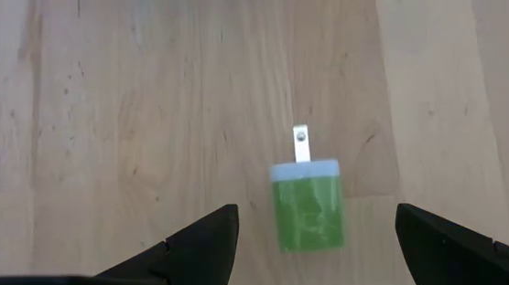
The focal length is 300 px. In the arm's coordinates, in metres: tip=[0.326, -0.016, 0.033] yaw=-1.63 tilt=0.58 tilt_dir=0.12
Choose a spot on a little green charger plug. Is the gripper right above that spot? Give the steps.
Little green charger plug: pixel (309, 205)
Going straight down, the gripper lands at: (316, 215)
Error right in the image ≈ -0.002 m
Error up in the image ≈ 0.004 m
Image right, in the arm's axes = (cos(yaw), sin(yaw)) = (cos(-1.63), sin(-1.63)) = (-0.059, -0.998)
Image up, in the arm's axes = (-sin(yaw), cos(yaw)) = (0.998, -0.059)
Move = error right · image right + error up · image up = -0.002 · (-0.059, -0.998) + 0.004 · (0.998, -0.059) = (0.004, 0.002) m
Target = tip + move = (0.326, -0.016) + (0.004, 0.002) = (0.330, -0.014) m
Distance to move = √(0.004² + 0.002²) = 0.004 m
Lined up (within 0.02 m)? 0.004 < 0.02, so yes
